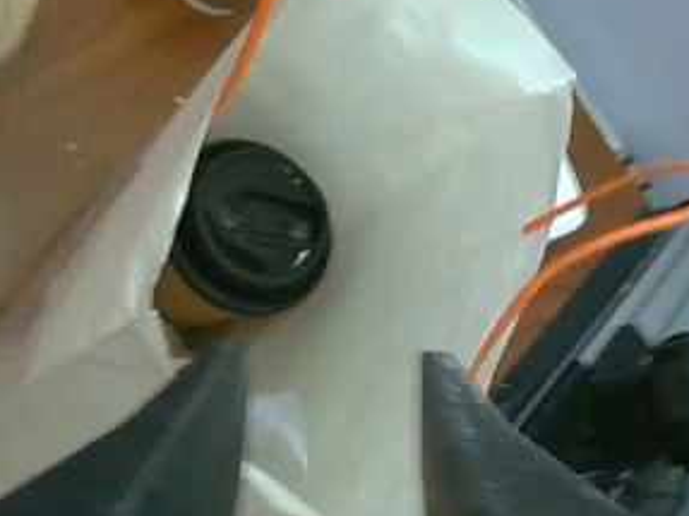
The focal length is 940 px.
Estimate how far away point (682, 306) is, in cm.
83.6
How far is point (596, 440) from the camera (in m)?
0.684
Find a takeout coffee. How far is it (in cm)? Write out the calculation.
Location: (255, 238)
Edge pixels: (227, 319), (281, 155)
Apparent span = sqrt((281 - 227)^2 + (319 - 155)^2) = 173 px
True span: about 8.5 cm
Depth = focal length * true span / apparent span = 940 * 8.5 / 173 = 46.2 cm
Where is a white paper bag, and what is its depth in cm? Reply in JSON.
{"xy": [399, 78], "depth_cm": 42.2}
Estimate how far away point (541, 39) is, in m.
0.388
